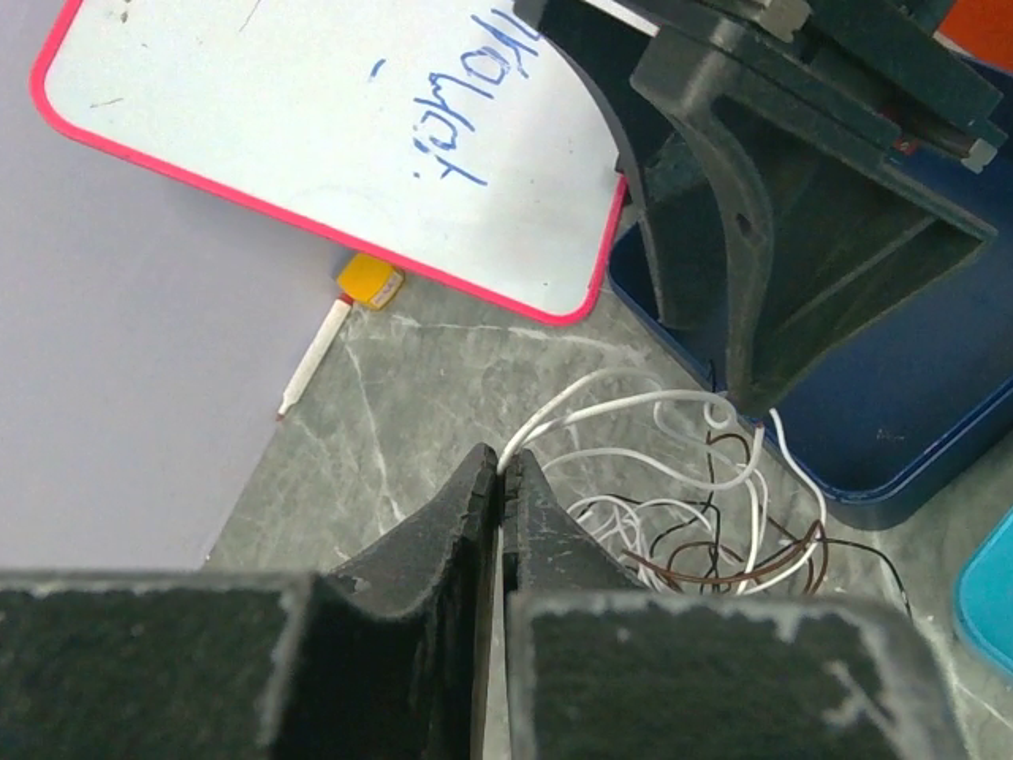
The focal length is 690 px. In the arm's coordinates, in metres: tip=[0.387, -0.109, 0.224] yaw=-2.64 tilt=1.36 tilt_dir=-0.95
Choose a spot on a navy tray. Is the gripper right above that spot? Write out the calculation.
Navy tray: at (918, 391)
Spot straight below the gripper: (752, 595)
Gap right in the picture ≈ 0.088 m
Gap up in the picture ≈ 0.085 m
Picture right, in the arm's axes = (cos(yaw), sin(yaw)) = (cos(-2.64), sin(-2.64)) = (-0.877, -0.481)
Picture up, in the arm's axes = (-sin(yaw), cos(yaw)) = (0.481, -0.877)
Move = gap right × picture right + gap up × picture up = 0.088 × (-0.877, -0.481) + 0.085 × (0.481, -0.877) = (-0.036, -0.117) m
Goal = tip + move = (0.387, -0.109) + (-0.036, -0.117) = (0.351, -0.226) m
Distance to move = √((-0.036)² + (-0.117)²) = 0.122 m
Lined up (within 0.02 m)? 0.122 ≥ 0.02, so no
